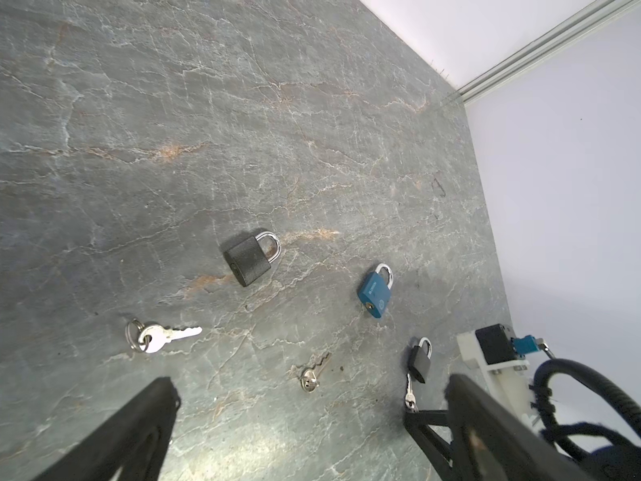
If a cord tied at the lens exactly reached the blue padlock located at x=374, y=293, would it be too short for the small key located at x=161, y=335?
no

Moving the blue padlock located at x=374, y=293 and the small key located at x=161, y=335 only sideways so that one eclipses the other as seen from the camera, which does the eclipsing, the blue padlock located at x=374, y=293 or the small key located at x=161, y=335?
the small key

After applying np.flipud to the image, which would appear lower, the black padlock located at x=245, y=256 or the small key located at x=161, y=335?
the black padlock

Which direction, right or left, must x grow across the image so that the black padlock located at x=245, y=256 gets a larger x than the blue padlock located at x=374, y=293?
left

